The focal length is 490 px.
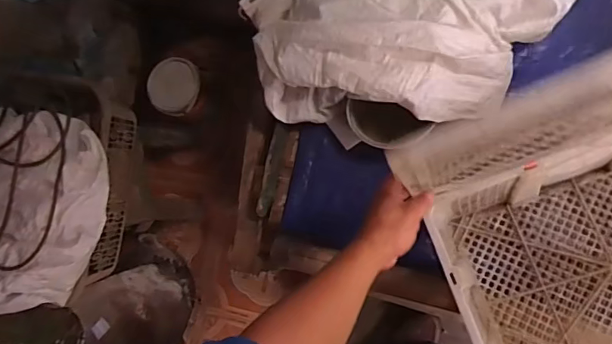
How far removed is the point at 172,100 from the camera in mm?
1517

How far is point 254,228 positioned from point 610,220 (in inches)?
24.74

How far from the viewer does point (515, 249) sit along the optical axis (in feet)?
2.74

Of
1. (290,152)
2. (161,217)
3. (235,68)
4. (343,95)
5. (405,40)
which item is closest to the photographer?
(405,40)

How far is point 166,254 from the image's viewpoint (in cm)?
158.7

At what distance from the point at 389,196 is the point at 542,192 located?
0.38 meters

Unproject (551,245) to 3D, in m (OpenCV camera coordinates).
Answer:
(0.399, 0.120, 0.818)

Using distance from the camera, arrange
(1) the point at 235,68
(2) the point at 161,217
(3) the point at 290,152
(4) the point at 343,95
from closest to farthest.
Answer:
(4) the point at 343,95 < (3) the point at 290,152 < (2) the point at 161,217 < (1) the point at 235,68

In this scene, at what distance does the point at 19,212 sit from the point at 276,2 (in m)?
0.71

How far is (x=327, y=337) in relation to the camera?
49.4 cm

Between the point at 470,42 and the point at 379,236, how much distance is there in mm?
388

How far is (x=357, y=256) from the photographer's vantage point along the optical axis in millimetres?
550

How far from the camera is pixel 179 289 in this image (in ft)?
5.16

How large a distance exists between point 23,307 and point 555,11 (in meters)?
1.21

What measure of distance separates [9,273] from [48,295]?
9.1 cm

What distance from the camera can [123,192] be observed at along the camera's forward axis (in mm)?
1229

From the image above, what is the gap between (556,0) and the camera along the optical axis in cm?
78.2

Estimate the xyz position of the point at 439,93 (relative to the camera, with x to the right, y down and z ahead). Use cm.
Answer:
(21.4, -12.5, 79.7)

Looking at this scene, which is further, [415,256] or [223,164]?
[223,164]

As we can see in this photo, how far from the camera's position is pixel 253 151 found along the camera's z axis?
1052 millimetres

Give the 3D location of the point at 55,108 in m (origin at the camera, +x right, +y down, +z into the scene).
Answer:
(-0.604, -0.152, 1.161)

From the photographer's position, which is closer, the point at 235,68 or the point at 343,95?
the point at 343,95

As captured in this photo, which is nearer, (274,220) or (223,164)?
(274,220)
